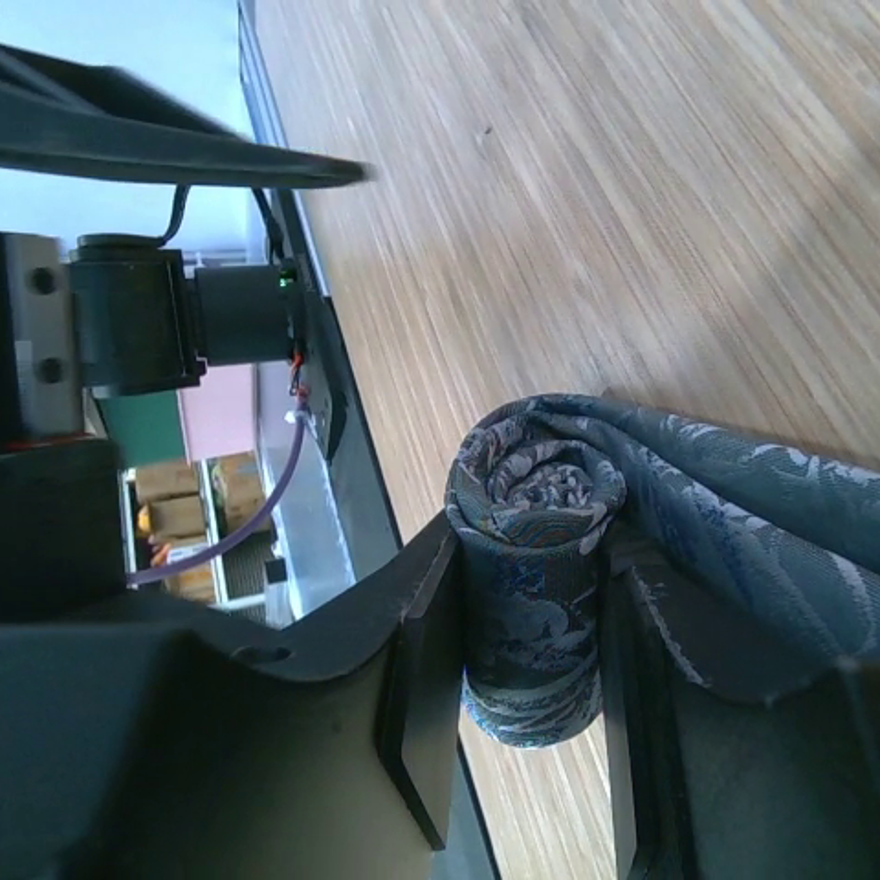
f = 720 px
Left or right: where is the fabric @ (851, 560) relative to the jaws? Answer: right
